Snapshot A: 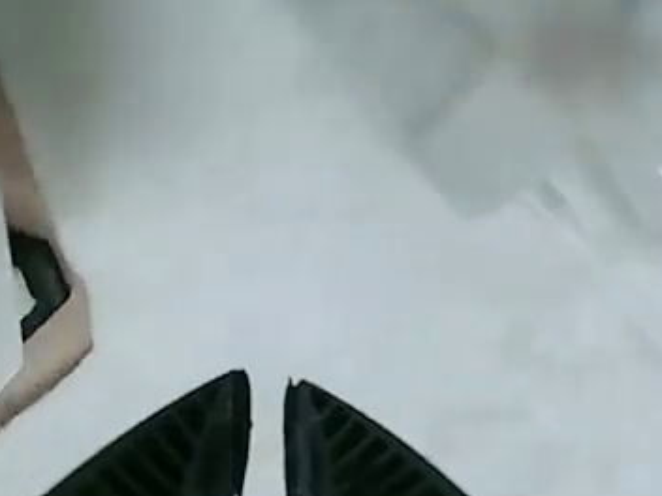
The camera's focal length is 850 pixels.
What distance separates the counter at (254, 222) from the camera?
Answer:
177 mm.
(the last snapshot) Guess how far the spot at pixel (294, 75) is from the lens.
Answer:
163 mm.
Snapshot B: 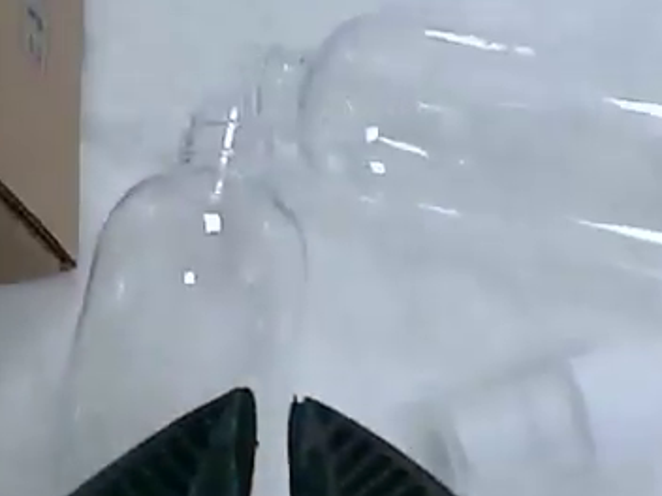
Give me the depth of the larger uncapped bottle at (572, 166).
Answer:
215 mm.
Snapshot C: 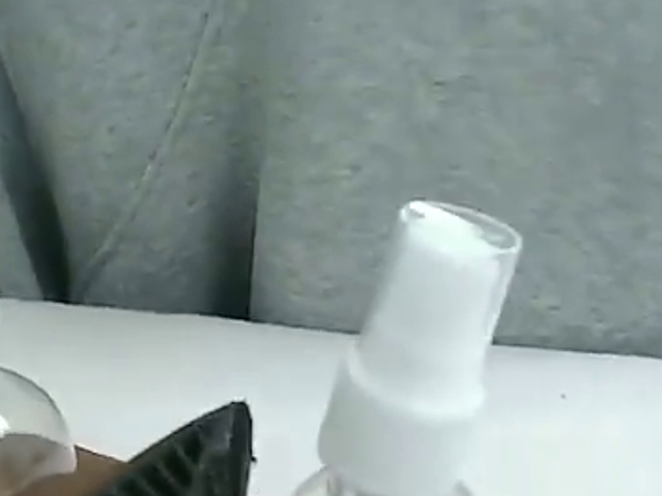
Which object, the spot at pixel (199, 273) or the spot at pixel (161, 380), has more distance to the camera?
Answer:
The spot at pixel (199, 273).
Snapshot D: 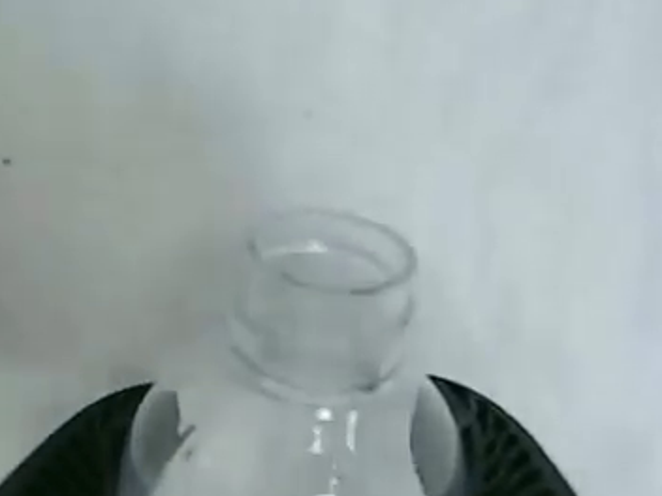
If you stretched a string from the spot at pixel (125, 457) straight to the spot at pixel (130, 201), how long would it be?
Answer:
42 mm.
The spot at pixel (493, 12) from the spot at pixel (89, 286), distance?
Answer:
77 mm.
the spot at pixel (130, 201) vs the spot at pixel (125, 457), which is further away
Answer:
The spot at pixel (130, 201).
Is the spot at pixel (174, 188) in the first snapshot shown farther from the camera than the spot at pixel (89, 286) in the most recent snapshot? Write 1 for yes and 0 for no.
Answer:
1
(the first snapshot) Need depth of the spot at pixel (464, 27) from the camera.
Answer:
156 mm.
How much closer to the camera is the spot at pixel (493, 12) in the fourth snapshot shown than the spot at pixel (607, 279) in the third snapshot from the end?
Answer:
69 mm.
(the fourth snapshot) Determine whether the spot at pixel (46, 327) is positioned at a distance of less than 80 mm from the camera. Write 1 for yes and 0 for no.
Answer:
0
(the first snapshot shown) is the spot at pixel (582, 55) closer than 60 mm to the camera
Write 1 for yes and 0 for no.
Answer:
0
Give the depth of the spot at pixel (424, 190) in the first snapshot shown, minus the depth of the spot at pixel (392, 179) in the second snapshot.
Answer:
-52 mm.
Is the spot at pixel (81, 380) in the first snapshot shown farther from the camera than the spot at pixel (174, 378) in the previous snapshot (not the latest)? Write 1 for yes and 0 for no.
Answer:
0
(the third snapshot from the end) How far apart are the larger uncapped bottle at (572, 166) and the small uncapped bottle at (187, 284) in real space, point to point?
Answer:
100 mm.
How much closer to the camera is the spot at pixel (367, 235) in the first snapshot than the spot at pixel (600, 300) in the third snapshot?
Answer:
204 mm.
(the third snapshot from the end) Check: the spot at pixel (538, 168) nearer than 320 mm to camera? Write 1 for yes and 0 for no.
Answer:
1
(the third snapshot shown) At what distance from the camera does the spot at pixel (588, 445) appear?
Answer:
338 mm.
